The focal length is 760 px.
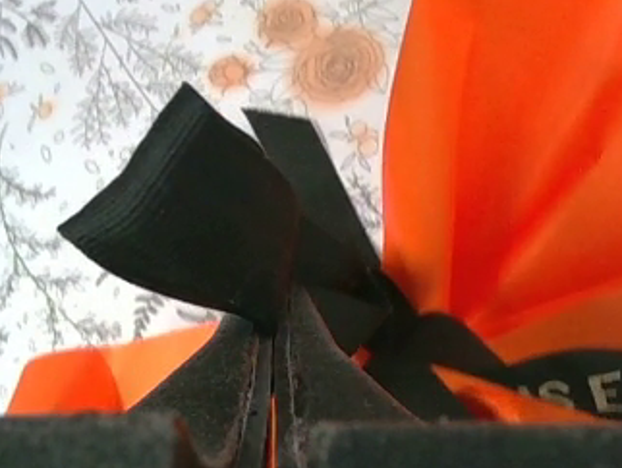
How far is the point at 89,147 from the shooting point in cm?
38.3

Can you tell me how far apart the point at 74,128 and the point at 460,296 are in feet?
0.789

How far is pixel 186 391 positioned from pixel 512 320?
160 millimetres

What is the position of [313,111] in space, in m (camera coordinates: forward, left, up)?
(0.349, -0.001, 0.057)

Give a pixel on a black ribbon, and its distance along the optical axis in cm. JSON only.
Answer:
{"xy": [205, 215], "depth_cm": 10.2}

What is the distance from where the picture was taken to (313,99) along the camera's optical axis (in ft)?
1.154

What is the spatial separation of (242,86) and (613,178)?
0.200 metres

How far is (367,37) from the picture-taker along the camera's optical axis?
1.174 ft

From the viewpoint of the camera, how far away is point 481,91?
0.699 feet

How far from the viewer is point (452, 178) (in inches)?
8.55

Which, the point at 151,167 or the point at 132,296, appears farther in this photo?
the point at 132,296

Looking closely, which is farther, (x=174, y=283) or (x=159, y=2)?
(x=159, y=2)

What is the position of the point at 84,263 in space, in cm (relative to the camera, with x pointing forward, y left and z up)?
(35.4, 10.7, -1.4)

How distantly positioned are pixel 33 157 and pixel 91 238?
32.3 cm

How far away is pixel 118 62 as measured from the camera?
1.316 feet

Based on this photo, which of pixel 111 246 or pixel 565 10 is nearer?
pixel 111 246

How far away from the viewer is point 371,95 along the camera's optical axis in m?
0.344

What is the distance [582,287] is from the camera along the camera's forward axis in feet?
0.741
